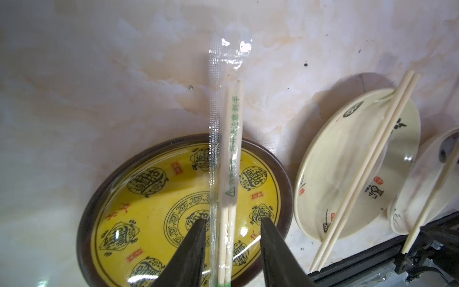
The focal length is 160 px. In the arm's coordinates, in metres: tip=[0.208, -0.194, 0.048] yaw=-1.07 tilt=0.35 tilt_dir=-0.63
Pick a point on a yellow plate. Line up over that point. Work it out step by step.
Yellow plate: pixel (149, 198)
Spot straight below the gripper: (224, 211)
Offset right in the picture ≈ -0.048 m
Offset up in the picture ≈ 0.007 m
Picture right, in the arm's axes = (cos(yaw), sin(yaw)) = (cos(-1.07), sin(-1.07)) = (0.480, -0.877)
Picture up, in the arm's axes = (-sin(yaw), cos(yaw)) = (0.877, 0.480)
Move = offset right * picture right + offset up * picture up = -0.048 * (0.480, -0.877) + 0.007 * (0.877, 0.480) = (-0.017, 0.045) m
Goal = tip + move = (0.208, -0.194) + (-0.017, 0.045) = (0.191, -0.149) m
Length of the move = sqrt((-0.017)^2 + 0.045^2) = 0.048 m
Lined up to begin with (within 0.02 m)? 0.048 >= 0.02, so no
